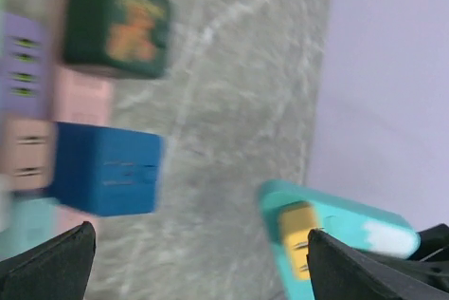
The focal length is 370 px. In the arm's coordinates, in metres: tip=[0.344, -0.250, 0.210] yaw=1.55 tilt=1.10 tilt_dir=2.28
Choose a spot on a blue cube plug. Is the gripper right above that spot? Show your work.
Blue cube plug: at (107, 165)
Going straight down, the gripper lands at: (36, 192)
Offset right in the picture ≈ 0.043 m
Offset up in the picture ≈ 0.011 m
Picture right, in the arm's axes = (cos(yaw), sin(yaw)) = (cos(1.55), sin(1.55)) = (0.021, 1.000)
Picture up, in the arm's axes = (-sin(yaw), cos(yaw)) = (-1.000, 0.021)
Move = offset right × picture right + offset up × picture up = 0.043 × (0.021, 1.000) + 0.011 × (-1.000, 0.021) = (-0.010, 0.043) m
New position = tip + move = (0.344, -0.250) + (-0.010, 0.043) = (0.334, -0.207) m
Length of the move = √((-0.010)² + 0.043²) = 0.044 m
Lined up (within 0.02 m)? 0.044 ≥ 0.02, so no
